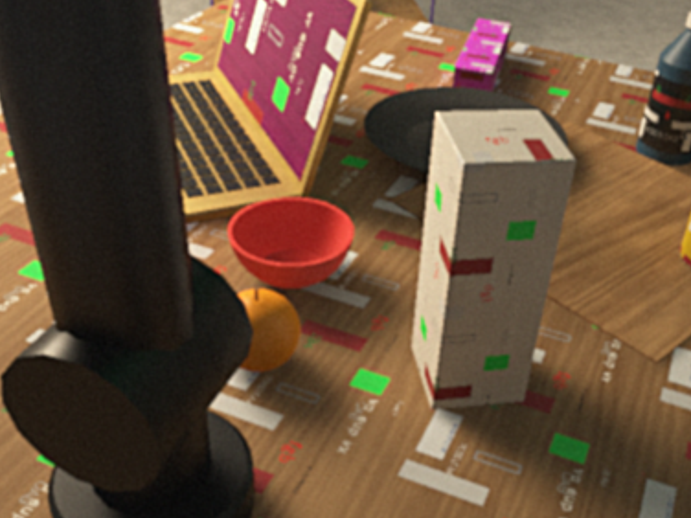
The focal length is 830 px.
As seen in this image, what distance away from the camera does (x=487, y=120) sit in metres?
0.53

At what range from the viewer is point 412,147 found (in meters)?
0.92

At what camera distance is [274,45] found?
35.17 inches

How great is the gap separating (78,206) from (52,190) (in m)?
0.01

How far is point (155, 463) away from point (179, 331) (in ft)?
0.21

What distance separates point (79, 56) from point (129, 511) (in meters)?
0.27

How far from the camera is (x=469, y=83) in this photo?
40.63 inches

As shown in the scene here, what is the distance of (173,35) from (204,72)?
0.16 m

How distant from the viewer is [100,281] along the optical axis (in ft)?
1.25

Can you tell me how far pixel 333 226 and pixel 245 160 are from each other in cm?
17.1

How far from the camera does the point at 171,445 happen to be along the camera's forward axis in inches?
16.48

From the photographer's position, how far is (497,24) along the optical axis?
1157 mm

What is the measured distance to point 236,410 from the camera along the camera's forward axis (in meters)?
0.59

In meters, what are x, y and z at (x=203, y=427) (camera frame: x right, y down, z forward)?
(-0.080, 0.095, 0.475)

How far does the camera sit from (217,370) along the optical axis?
1.469 feet

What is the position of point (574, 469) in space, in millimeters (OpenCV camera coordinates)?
(156, 144, 554)

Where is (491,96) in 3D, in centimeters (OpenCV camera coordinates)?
(17.7, -19.7, 100.1)
